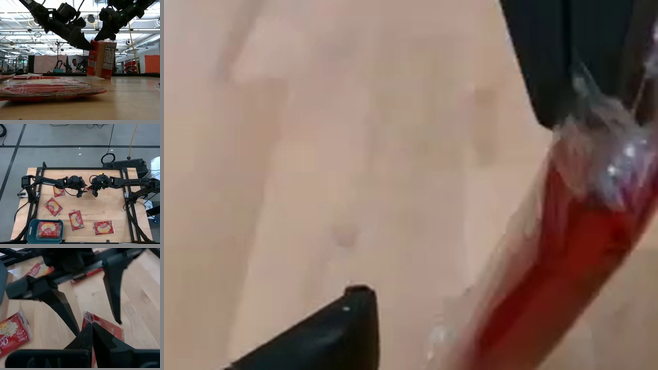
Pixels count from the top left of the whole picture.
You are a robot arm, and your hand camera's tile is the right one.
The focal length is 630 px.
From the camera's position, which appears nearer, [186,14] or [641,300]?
[641,300]

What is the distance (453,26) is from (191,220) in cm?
16.6

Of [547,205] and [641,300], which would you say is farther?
[641,300]

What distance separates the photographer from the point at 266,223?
0.282 metres

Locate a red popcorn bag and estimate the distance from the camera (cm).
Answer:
[576,230], 7.6 cm

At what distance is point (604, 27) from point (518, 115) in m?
0.224

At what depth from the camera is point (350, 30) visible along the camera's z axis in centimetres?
35.8

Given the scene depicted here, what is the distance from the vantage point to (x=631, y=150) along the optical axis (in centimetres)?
7.5

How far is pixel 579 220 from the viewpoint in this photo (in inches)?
2.98

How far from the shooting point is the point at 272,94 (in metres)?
0.336

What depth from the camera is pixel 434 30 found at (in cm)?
34.6

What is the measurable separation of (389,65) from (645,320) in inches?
7.30

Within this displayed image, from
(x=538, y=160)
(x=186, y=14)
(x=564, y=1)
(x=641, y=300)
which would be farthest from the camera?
(x=186, y=14)

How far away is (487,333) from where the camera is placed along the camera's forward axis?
0.093m

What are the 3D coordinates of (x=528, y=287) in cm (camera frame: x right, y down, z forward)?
(1.6, 1.4, 8.4)

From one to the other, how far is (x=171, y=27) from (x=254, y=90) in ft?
0.287

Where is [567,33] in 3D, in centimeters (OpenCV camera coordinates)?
(1.9, -1.8, 7.4)

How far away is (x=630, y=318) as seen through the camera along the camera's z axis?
0.221 m
